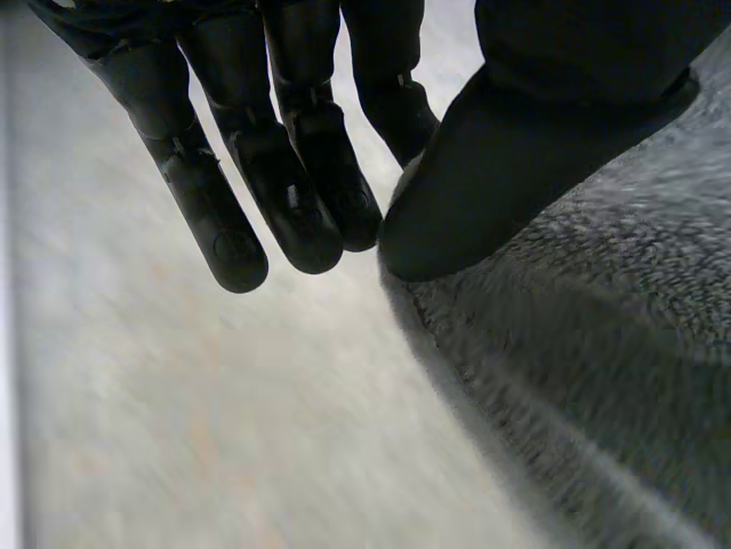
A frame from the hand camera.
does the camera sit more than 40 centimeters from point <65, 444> yep
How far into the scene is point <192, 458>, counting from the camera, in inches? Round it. ~22 inches
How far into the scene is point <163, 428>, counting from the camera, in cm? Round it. ~58 centimeters
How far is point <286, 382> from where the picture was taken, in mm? ~599 millimeters
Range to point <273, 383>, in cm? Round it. ~60 centimeters
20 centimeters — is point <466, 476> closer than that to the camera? nope
